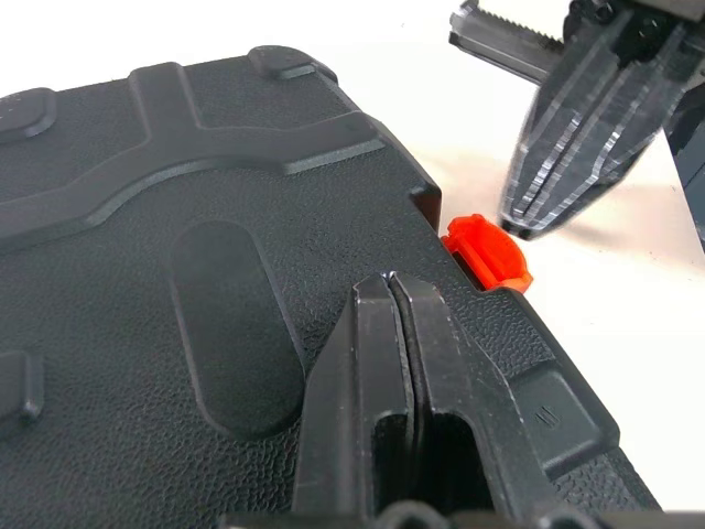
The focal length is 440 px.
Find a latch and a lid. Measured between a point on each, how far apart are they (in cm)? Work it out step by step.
Latch: pixel (489, 255), depth ≈ 12.2 cm
Lid: pixel (221, 276), depth ≈ 10.7 cm
Gap across the image ≈ 7.0 cm
Depth gap = 12.2 - 10.7 = 1.5 cm
Total distance = √(gap across the image² + depth gap²) = √(7.0² + 1.5²) = 7.2 cm
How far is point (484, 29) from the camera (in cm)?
15.6
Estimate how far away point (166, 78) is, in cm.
15.6
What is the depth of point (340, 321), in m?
0.084
